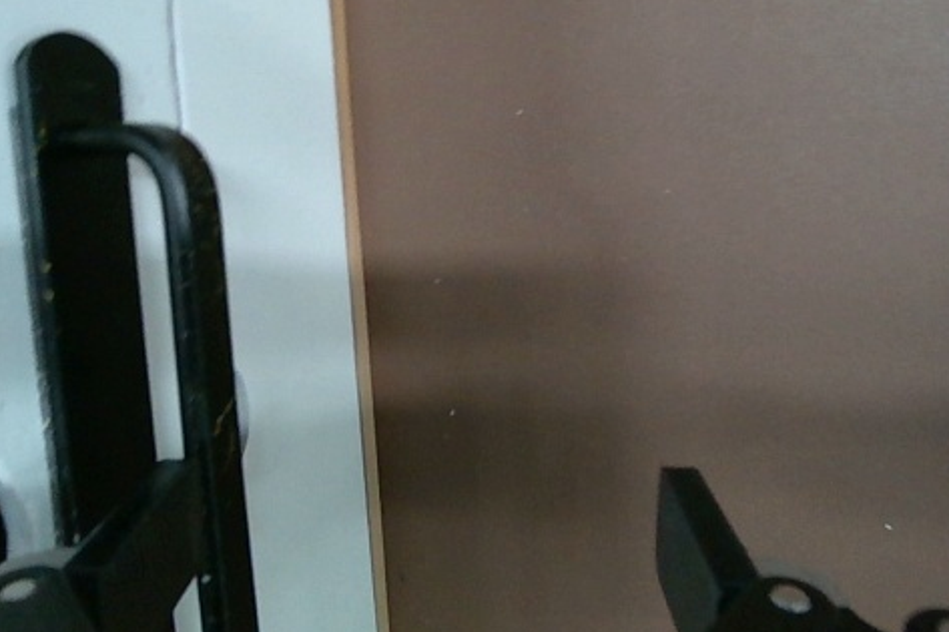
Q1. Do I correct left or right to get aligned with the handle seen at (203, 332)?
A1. Easy: left.

